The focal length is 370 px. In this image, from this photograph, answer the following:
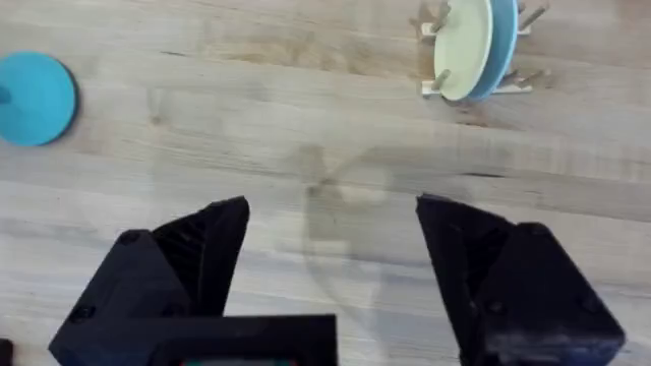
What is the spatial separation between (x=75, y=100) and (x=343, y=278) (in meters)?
0.394

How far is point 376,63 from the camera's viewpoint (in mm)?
452

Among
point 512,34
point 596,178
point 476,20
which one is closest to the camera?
point 512,34

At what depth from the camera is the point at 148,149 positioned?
1.505 ft

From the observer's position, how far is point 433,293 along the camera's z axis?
1.486 ft

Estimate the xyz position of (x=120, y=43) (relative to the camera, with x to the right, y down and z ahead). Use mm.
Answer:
(-258, -166, 458)

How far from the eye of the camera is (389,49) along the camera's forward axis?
451mm

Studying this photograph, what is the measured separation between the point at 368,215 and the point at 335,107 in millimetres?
138

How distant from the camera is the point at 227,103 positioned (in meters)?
0.456

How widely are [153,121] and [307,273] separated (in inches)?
10.53

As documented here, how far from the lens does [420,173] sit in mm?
452

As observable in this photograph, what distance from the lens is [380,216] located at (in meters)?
0.453

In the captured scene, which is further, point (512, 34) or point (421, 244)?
point (421, 244)

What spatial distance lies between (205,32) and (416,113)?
0.905 ft

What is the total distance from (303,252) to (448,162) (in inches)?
8.17

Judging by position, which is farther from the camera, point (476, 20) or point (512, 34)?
point (476, 20)

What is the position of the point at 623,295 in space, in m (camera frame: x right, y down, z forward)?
(0.353, 0.142, 0.448)

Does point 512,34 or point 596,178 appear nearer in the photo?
point 512,34

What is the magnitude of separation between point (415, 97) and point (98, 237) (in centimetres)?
42.8

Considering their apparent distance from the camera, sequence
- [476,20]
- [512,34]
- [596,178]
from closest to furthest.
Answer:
[512,34] → [476,20] → [596,178]

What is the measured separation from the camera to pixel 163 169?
45.9 centimetres

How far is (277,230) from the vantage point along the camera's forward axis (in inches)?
17.97

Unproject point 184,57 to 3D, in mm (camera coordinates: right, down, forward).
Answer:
(-178, -148, 456)
